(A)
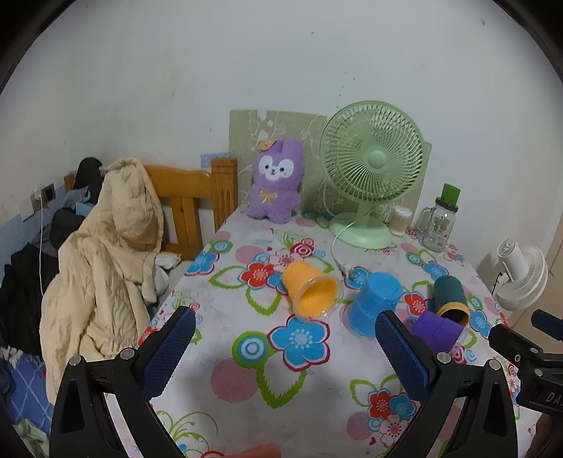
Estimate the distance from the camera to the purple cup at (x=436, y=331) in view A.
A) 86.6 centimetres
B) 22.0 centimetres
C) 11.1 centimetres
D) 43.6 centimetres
B
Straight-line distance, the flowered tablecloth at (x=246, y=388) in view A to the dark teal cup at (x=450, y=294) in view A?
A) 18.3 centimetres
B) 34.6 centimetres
B
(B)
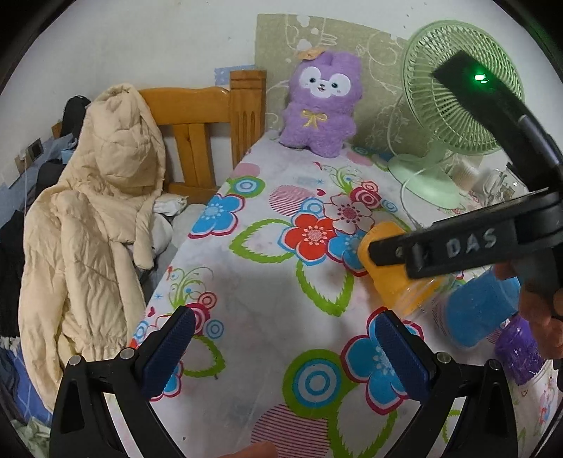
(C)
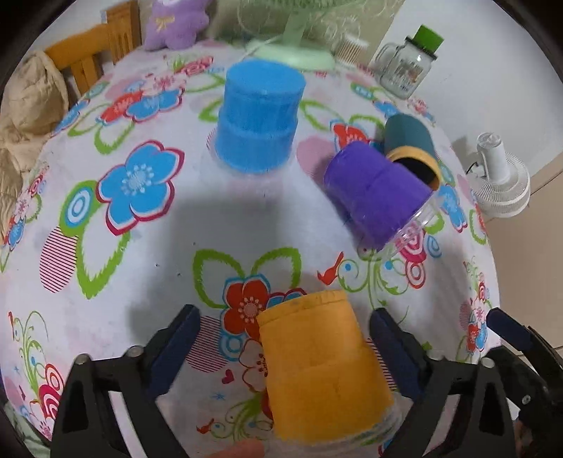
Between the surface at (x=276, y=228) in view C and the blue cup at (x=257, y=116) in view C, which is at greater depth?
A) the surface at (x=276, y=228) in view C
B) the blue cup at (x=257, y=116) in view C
A
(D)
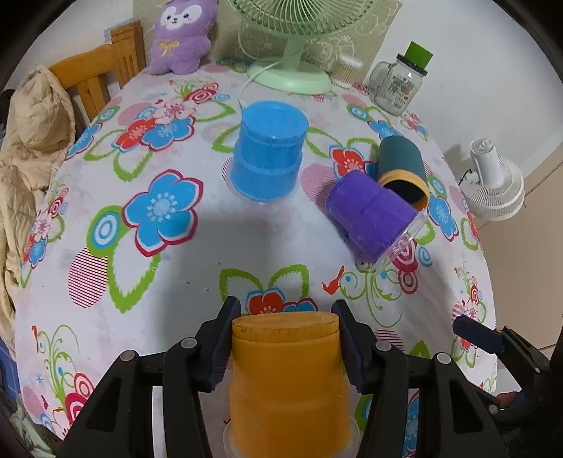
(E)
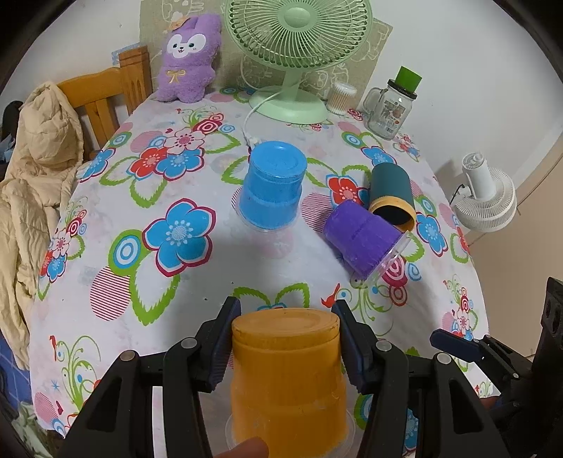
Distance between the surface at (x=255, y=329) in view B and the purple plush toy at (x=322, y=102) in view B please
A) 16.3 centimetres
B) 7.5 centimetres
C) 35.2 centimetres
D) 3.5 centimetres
C
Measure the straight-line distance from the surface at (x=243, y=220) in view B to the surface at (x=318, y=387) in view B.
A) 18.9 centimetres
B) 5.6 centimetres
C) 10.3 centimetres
A
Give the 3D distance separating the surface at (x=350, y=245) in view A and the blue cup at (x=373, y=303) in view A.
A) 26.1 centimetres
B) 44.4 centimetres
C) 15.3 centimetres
A
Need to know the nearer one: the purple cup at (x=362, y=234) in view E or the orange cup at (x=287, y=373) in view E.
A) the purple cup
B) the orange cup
B
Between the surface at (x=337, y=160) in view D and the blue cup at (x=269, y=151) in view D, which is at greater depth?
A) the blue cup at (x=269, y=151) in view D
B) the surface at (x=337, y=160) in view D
B
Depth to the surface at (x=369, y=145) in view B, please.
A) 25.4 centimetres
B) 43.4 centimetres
B
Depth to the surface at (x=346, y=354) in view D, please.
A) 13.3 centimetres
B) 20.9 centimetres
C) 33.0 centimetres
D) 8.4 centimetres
D
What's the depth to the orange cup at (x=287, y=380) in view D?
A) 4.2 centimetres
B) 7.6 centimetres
B
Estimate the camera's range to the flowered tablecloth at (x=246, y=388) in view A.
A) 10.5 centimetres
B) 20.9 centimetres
B
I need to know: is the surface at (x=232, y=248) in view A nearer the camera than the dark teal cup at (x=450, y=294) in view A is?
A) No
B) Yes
A
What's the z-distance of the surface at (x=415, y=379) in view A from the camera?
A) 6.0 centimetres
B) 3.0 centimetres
A
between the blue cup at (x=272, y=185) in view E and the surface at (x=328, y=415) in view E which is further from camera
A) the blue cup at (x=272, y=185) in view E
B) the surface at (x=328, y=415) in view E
A
